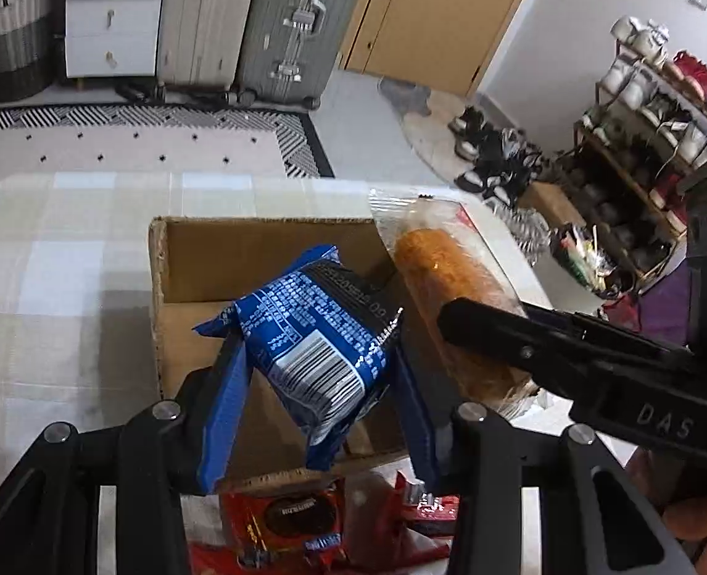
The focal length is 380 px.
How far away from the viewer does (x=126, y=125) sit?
123.2cm

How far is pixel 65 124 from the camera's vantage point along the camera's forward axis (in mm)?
1116

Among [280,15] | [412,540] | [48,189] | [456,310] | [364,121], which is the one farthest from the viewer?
[364,121]

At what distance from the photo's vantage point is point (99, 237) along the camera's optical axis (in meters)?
0.35

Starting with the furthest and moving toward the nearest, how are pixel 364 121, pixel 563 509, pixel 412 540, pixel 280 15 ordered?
1. pixel 364 121
2. pixel 280 15
3. pixel 412 540
4. pixel 563 509

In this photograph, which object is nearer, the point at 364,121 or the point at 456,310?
the point at 456,310

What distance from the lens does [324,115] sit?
1.72 metres

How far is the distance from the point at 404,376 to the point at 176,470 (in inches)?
2.45

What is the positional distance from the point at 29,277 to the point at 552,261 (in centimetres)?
136.0

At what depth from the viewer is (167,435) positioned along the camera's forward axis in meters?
0.07

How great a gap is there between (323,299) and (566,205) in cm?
193.9

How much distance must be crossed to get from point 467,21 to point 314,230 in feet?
8.66

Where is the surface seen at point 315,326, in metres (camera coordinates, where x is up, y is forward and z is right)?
(-0.012, 0.113, -0.011)

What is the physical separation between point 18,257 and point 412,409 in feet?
1.39

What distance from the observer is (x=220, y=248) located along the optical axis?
0.929ft

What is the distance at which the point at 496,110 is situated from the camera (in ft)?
8.64

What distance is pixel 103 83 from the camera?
1333 mm

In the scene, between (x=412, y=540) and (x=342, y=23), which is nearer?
(x=412, y=540)

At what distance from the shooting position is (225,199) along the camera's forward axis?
447 millimetres

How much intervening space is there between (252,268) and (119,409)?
17.0 centimetres

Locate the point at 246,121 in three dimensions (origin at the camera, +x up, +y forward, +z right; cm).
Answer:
(71.6, 148.6, -46.0)

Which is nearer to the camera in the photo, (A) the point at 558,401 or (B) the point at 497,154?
(A) the point at 558,401

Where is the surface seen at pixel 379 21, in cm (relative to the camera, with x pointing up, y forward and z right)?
(162.6, 193.1, 19.4)
